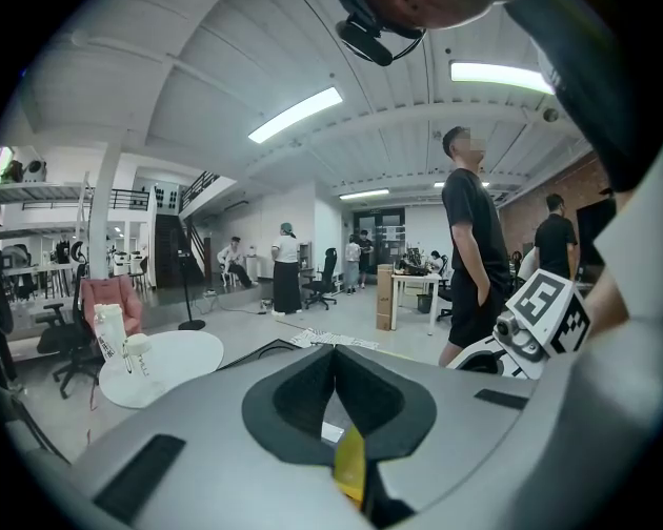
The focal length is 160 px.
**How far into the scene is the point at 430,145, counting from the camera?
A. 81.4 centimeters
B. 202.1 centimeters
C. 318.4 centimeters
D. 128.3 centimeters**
B

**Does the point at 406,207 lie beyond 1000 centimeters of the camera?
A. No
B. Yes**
A

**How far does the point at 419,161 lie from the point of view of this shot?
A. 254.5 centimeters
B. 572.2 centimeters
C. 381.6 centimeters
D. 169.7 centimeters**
A

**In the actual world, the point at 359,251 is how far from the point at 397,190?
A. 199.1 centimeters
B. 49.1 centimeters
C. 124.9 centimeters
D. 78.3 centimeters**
A

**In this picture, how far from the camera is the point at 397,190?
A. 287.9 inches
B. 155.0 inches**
B

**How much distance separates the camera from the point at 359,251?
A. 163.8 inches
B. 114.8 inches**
A

